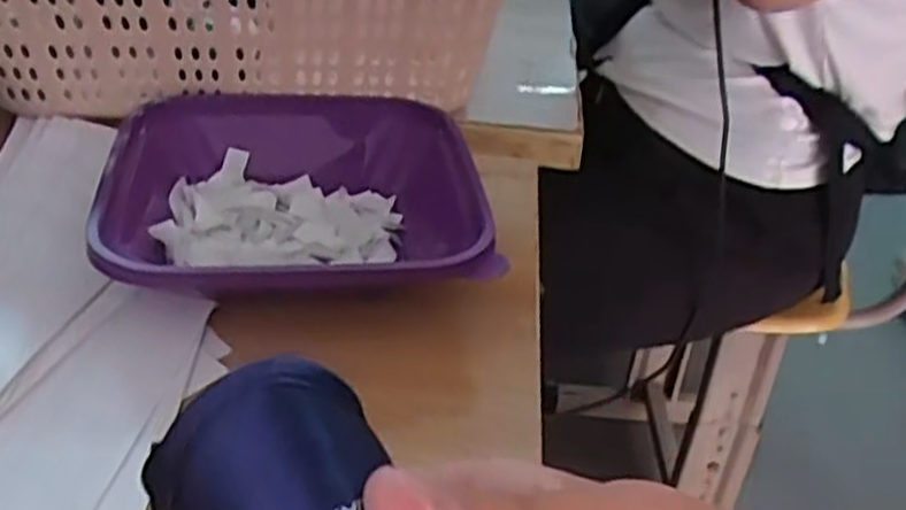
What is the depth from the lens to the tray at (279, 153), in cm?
43.3
